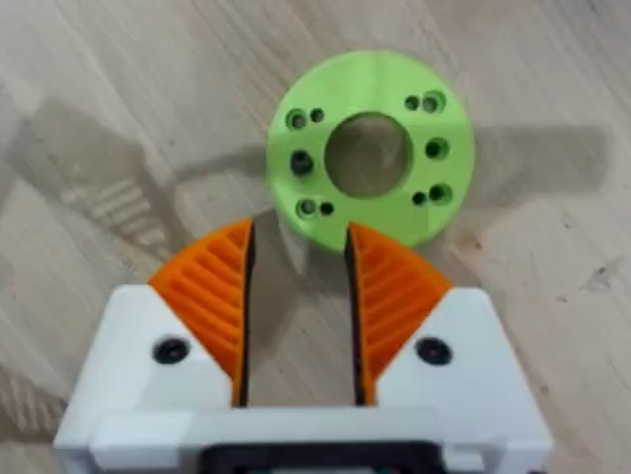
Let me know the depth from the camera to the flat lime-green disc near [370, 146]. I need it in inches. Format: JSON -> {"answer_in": 8.7}
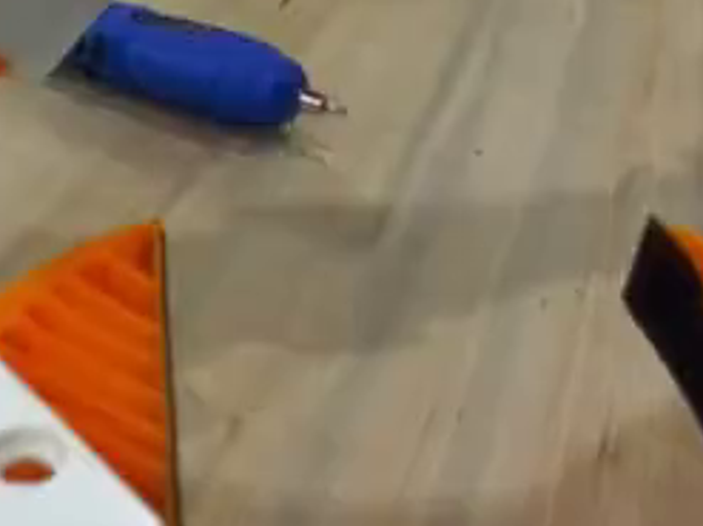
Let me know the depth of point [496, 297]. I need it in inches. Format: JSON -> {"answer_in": 18.2}
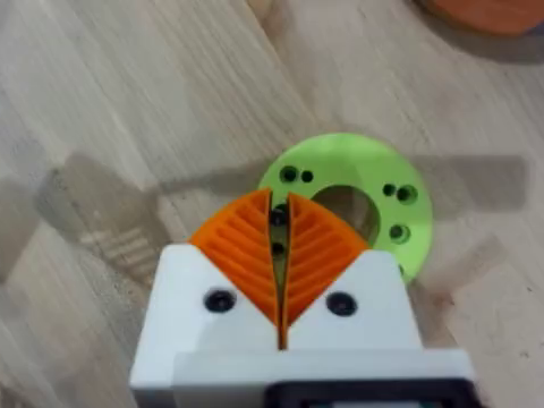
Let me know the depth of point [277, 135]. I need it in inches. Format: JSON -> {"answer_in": 8.5}
